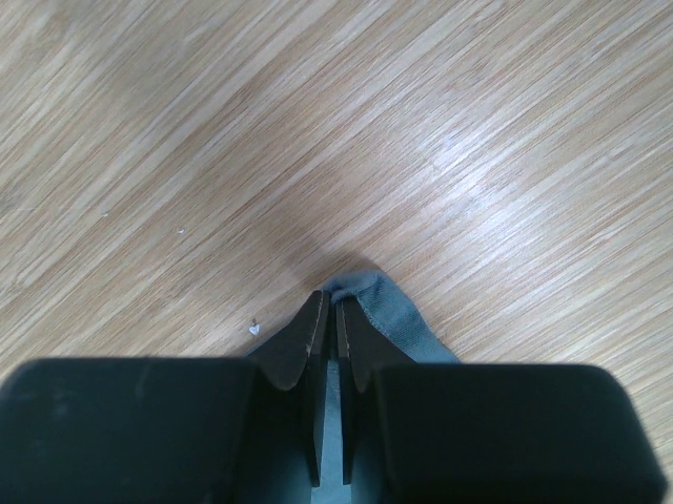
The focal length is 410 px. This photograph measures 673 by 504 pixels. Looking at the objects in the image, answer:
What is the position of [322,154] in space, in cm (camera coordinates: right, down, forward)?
(-0.5, -3.2, 13.5)

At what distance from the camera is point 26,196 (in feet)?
0.46

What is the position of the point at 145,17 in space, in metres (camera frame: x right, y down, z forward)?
(-0.057, -0.070, 0.122)

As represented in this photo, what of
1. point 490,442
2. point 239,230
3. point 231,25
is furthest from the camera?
point 239,230

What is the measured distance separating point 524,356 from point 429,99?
0.346ft

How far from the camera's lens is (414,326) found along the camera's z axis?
6.10 inches

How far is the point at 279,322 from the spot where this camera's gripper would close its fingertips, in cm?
2.3

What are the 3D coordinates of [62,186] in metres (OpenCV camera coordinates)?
(-0.094, -0.022, 0.138)

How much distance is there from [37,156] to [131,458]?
0.14 m

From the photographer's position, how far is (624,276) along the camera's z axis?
0.494 feet

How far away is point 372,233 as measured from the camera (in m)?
0.14

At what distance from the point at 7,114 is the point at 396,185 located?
128mm

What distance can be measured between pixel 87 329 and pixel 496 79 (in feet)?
0.56

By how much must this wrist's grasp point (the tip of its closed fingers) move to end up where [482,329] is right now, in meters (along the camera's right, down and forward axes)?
(0.058, 0.012, 0.008)

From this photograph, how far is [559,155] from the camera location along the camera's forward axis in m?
0.14

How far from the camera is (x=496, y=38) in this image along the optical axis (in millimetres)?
124

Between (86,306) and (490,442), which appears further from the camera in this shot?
(86,306)

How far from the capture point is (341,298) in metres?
0.14

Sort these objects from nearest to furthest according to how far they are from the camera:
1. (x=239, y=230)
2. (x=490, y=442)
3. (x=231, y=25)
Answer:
1. (x=490, y=442)
2. (x=231, y=25)
3. (x=239, y=230)

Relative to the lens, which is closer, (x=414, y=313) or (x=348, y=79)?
(x=348, y=79)

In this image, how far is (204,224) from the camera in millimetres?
143

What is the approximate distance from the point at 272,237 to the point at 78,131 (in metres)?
0.07

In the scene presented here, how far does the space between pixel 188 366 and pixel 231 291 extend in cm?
12.0

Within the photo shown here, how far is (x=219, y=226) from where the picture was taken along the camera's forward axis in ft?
0.47

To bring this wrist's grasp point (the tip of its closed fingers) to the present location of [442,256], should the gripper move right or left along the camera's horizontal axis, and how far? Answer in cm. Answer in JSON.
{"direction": "right", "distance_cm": 4.0}

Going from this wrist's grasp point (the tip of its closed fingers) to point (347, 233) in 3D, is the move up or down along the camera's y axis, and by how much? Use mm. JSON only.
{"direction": "up", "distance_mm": 24}
